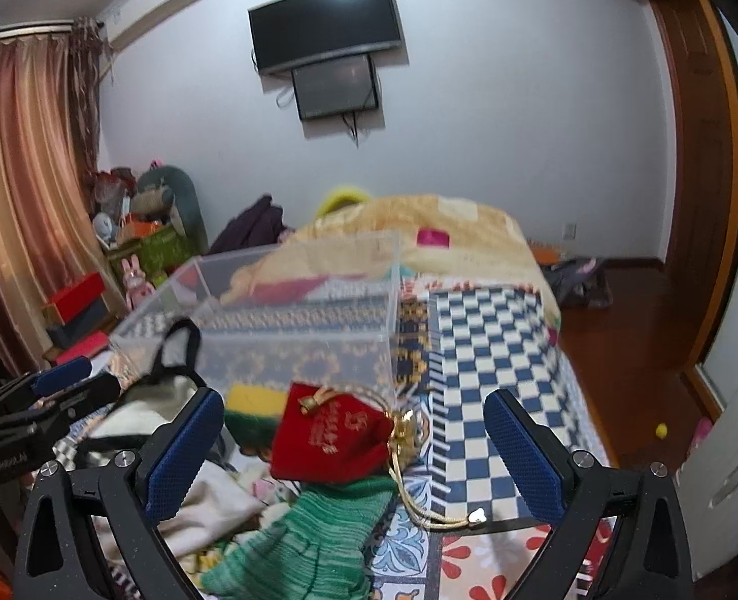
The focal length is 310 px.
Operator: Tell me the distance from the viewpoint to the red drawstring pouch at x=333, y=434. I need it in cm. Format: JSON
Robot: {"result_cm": 15.9}
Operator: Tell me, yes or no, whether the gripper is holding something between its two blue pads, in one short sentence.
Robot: No, the gripper's jaws are open and not holding anything.
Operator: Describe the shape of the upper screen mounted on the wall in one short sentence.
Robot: It is a flat, wide rectangle.
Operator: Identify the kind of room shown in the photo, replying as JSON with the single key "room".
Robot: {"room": "bedroom"}
